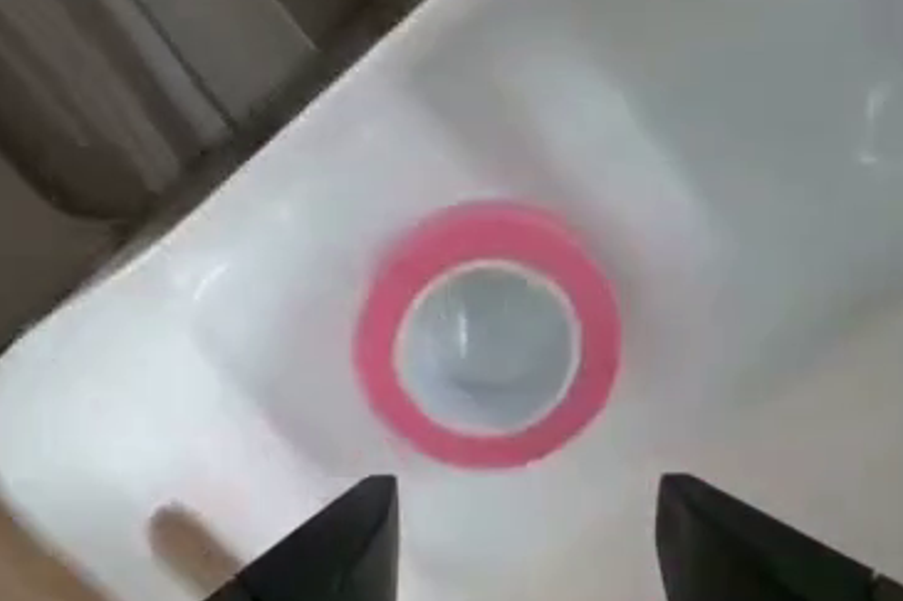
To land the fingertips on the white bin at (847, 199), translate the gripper 0.082m to the right, 0.027m up and 0.098m forward.
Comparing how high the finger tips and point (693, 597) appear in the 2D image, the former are higher.
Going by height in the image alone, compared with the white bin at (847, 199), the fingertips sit lower.
